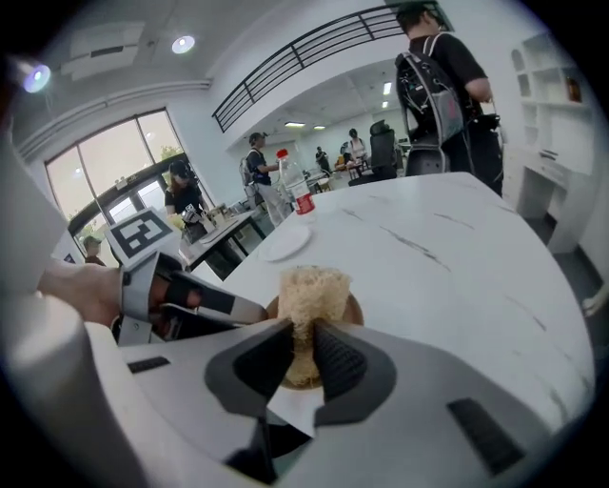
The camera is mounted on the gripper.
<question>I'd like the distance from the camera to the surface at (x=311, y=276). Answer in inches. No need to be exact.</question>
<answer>Looks like 4 inches.</answer>
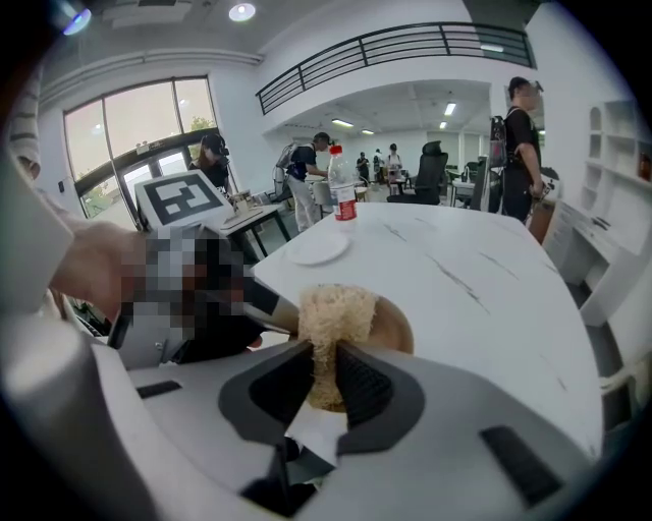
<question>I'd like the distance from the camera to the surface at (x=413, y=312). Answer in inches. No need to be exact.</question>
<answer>Looks like 7 inches.</answer>
